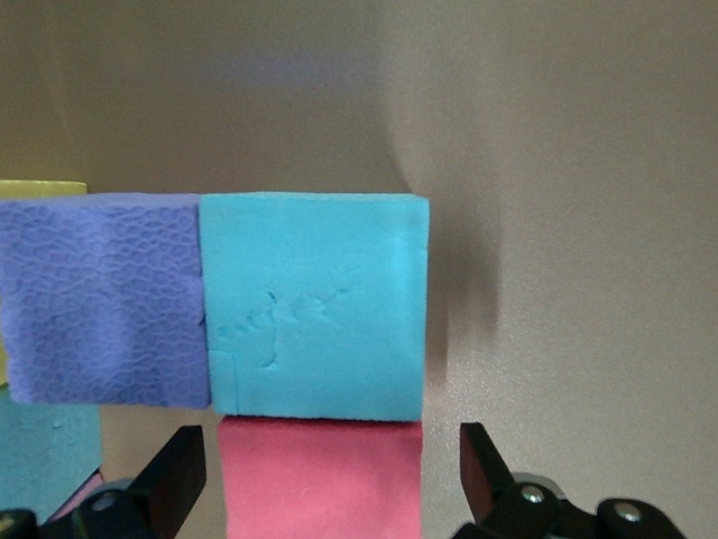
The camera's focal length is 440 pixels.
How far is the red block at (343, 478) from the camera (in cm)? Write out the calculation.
Real size ≈ 5.7 cm
Edge pixels: (223, 478), (420, 478)
Size in the image = 420 - 223 = 197 px
Distance = focal length × real size / size in the image = 440 × 5.7 / 197 = 12.7 cm
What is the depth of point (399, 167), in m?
0.163
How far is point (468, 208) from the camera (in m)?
0.164
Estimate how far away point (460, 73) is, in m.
0.156
